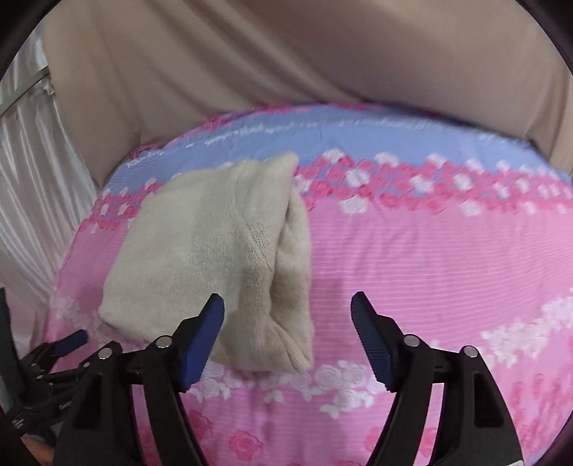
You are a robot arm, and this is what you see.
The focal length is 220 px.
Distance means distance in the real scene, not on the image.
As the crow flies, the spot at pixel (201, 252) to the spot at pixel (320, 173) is 8.0 inches.
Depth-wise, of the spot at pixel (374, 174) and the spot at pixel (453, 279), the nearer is the spot at pixel (453, 279).
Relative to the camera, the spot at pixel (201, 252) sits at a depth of 6.6 inches.
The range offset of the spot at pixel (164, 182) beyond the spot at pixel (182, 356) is 11.4 inches.
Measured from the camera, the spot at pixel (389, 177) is 10.9 inches away.
